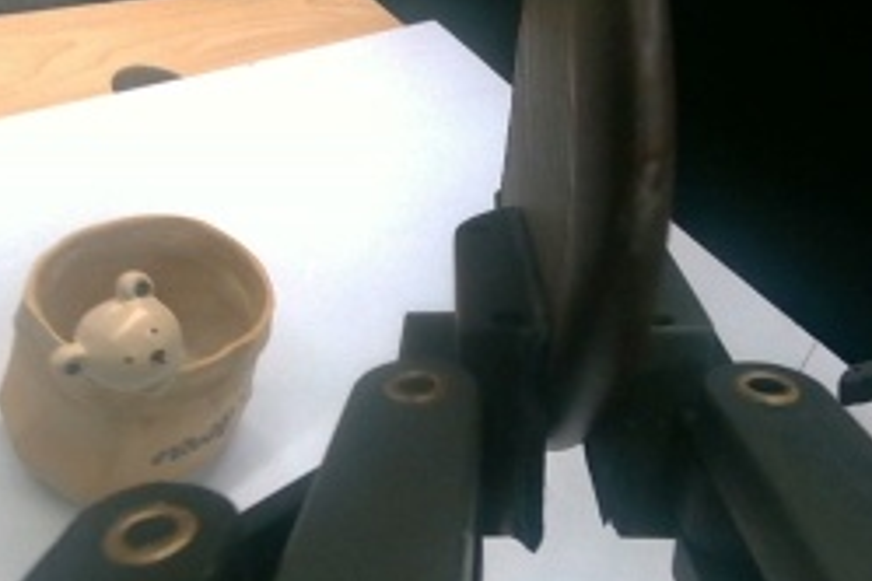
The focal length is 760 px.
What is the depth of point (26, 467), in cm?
27.4
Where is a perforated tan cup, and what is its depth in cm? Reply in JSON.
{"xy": [106, 435], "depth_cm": 24.3}
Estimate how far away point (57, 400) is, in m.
0.237
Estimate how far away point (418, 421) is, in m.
0.076
